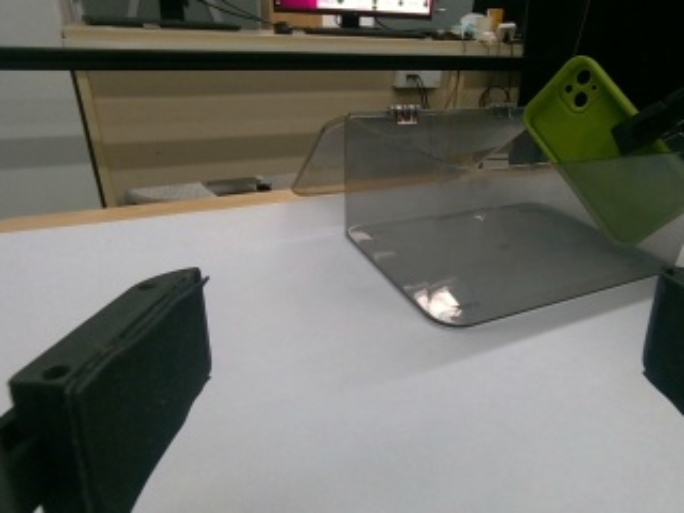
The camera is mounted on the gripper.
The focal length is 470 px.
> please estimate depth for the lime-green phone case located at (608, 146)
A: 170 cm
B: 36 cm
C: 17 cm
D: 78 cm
B
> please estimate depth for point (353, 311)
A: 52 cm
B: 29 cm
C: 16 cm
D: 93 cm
B
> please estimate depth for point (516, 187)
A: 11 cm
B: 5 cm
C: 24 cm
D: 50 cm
C
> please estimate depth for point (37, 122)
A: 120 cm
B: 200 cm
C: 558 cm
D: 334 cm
A
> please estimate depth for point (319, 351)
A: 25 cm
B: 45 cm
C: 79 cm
A
